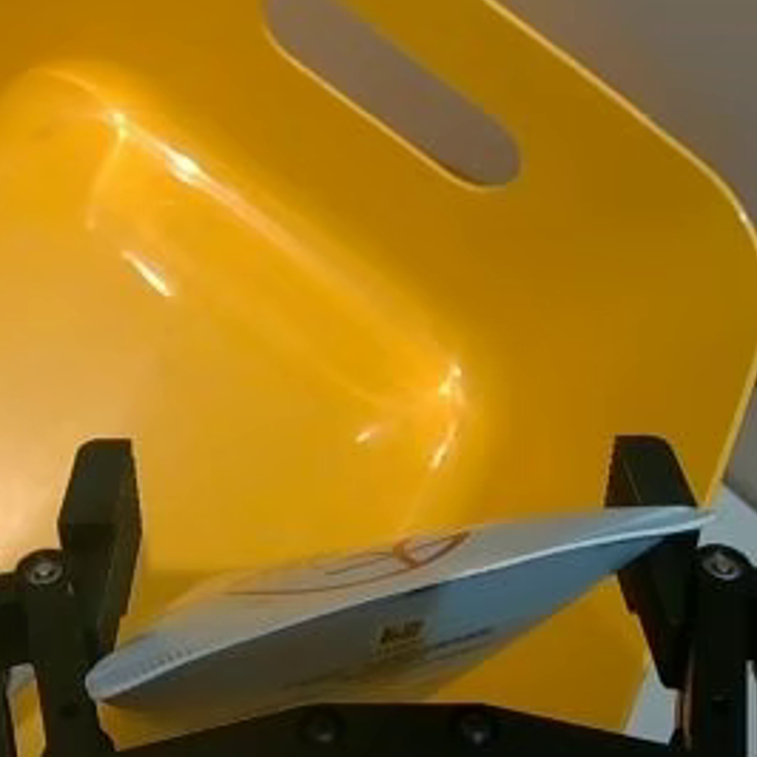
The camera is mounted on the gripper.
1. What's your best estimate of how long the crimp seen at (385,604) is? Reply in plain English.
The overall length of the crimp seen at (385,604) works out to 7.2 cm.
2. camera to the crimp seen at (385,604) distance pls
Reply in plain English.
The z-distance from the camera to the crimp seen at (385,604) is 13.2 cm.
3. What width must the gripper clear to close on the crimp seen at (385,604)? Reply in plain English.
A grasp on the crimp seen at (385,604) requires a jaw opening of about 1.5 cm.
